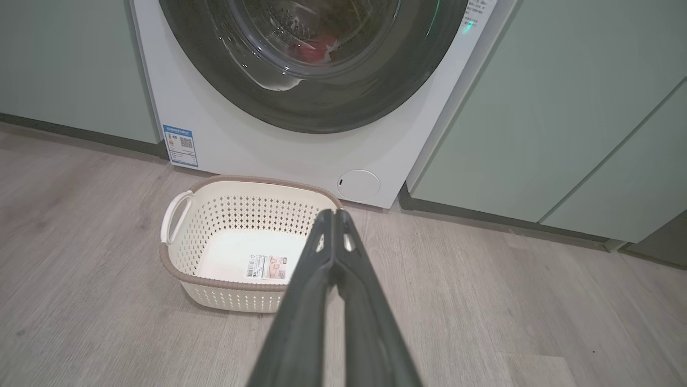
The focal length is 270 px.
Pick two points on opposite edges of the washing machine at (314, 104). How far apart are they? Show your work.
Real span ≈ 62.8 cm
Edges: (153, 104), (445, 104)
Apparent span = 445 - 153 = 292 px
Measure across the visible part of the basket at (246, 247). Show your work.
Real span ≈ 25.2 cm
Edges: (237, 310), (257, 178)
Apparent span = √((257 - 237)² + (310 - 178)²) = 134 px
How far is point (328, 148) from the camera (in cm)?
62.7
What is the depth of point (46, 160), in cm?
66.0
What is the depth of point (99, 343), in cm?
40.7
